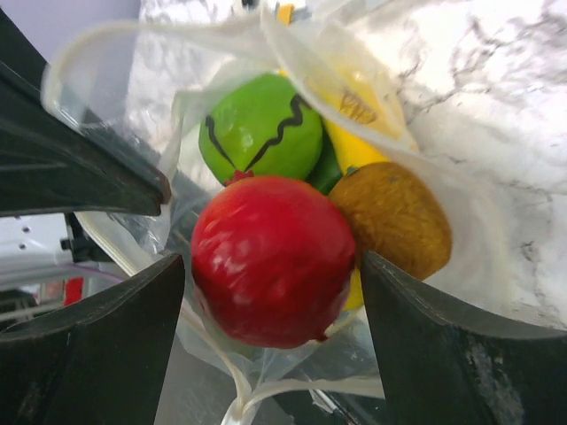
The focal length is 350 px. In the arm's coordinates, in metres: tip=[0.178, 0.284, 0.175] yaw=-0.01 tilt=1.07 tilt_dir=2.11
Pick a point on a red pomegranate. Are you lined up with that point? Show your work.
Red pomegranate: at (272, 243)
Where the gripper would land if lowered vertically: (423, 234)
Offset right in the picture: about 0.020 m (measured parallel to the ground, though from here the point appears left of the landing spot)
Offset up in the picture: about 0.010 m (measured parallel to the ground, though from here the point appears below the landing spot)
Picture right, in the arm's axes = (cos(yaw), sin(yaw)) = (cos(-0.01), sin(-0.01)) = (1.000, -0.010)
Picture up, in the arm's axes = (-sin(yaw), cos(yaw)) = (0.010, 1.000)
Move = offset right * picture right + offset up * picture up = 0.020 * (1.000, -0.010) + 0.010 * (0.010, 1.000) = (0.020, 0.010) m
Goal = tip + move = (0.178, 0.284) + (0.020, 0.010) = (0.198, 0.294) m
Distance to move = sqrt(0.020^2 + 0.010^2) = 0.022 m
Lined up (within 0.02 m)? 0.022 >= 0.02, so no
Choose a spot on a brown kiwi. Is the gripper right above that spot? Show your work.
Brown kiwi: at (396, 219)
Where the gripper would land if lowered vertically: (423, 234)
Offset right in the picture: about 0.036 m (measured parallel to the ground, though from here the point appears left of the landing spot)
Offset up in the picture: about 0.016 m
Picture right, in the arm's axes = (cos(yaw), sin(yaw)) = (cos(-0.01), sin(-0.01)) = (1.000, -0.010)
Picture up, in the arm's axes = (-sin(yaw), cos(yaw)) = (0.010, 1.000)
Move = offset right * picture right + offset up * picture up = 0.036 * (1.000, -0.010) + 0.016 * (0.010, 1.000) = (0.036, 0.016) m
Goal = tip + move = (0.178, 0.284) + (0.036, 0.016) = (0.214, 0.300) m
Distance to move = sqrt(0.036^2 + 0.016^2) = 0.039 m
Lined up (within 0.02 m)? 0.039 >= 0.02, so no
